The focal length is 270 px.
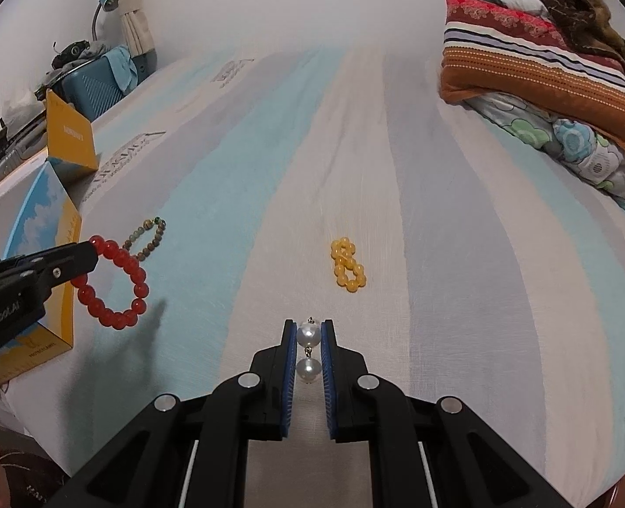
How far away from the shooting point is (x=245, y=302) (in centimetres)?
22.6

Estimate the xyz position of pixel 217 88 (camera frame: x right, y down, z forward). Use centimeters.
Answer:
(-29.4, -51.7, 68.8)

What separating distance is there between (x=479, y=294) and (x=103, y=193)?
1.782 feet

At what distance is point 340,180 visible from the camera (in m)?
0.339

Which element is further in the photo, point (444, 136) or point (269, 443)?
point (444, 136)

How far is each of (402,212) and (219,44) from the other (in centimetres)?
116.9

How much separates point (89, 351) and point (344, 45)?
3.930 feet

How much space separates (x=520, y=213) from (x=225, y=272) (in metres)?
0.403

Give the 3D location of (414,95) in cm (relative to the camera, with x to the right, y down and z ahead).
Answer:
(28.8, -45.1, 62.8)

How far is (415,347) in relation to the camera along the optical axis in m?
0.197

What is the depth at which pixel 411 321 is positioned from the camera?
8.37 inches

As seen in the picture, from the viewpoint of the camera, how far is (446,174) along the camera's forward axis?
1.190 feet

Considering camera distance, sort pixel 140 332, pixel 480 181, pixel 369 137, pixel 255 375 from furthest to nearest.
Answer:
pixel 369 137
pixel 480 181
pixel 140 332
pixel 255 375

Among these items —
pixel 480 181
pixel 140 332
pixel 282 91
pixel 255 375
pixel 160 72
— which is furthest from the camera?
pixel 160 72

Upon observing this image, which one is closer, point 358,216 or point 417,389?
point 417,389

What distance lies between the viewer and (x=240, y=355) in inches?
7.70

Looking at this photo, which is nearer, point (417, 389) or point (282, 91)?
point (417, 389)

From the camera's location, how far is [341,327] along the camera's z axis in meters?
0.211

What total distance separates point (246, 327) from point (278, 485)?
0.128m

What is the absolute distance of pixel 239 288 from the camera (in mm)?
234

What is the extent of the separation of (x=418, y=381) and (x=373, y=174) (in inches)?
10.54

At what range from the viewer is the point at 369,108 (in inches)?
21.16

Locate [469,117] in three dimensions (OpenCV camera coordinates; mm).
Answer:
(422, -372, 572)
